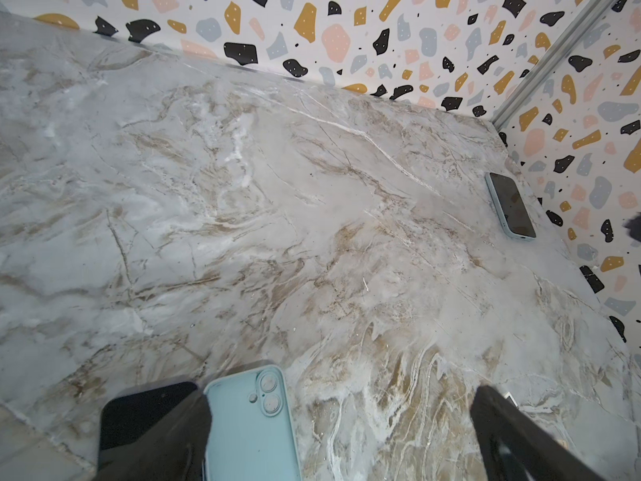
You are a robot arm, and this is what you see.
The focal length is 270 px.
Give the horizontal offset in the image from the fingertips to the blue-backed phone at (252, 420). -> 80 millimetres left
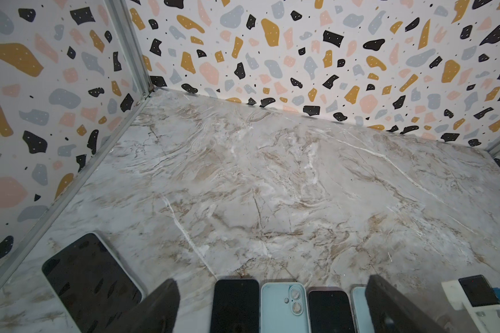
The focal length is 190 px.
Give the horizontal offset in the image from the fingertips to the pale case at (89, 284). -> 264 millimetres left
